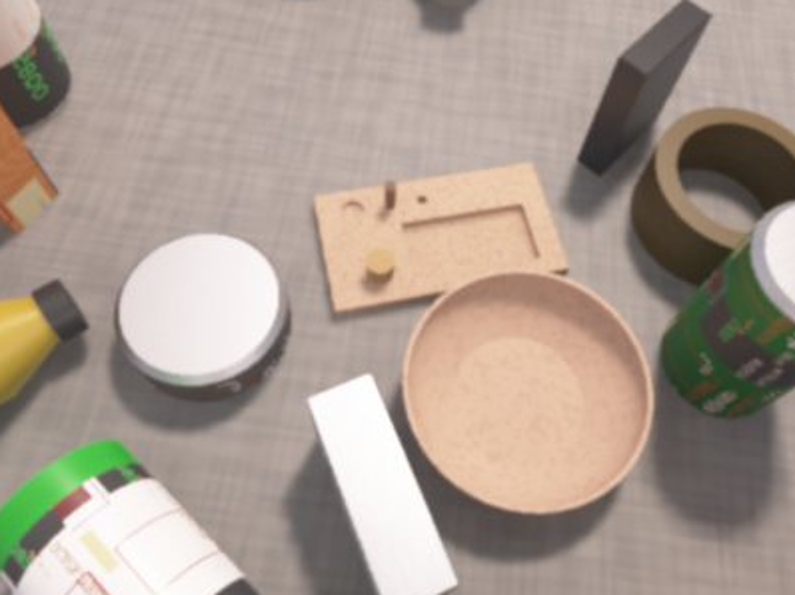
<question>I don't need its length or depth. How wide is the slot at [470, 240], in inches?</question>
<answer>1.5</answer>
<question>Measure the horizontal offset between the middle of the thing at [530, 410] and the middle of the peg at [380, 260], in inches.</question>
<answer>4.1</answer>
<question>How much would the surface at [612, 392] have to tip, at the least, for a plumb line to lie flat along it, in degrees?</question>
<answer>49</answer>
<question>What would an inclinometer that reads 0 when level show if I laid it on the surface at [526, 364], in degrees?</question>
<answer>0</answer>
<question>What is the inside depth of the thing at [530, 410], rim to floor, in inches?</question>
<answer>1.2</answer>
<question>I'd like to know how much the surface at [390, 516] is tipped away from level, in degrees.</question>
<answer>0</answer>
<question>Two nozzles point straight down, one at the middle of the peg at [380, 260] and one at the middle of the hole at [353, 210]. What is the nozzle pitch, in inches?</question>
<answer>1.7</answer>
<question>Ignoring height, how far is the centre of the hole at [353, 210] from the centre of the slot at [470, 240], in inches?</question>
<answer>2.8</answer>
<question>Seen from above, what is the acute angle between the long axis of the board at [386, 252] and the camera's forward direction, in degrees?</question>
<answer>75</answer>
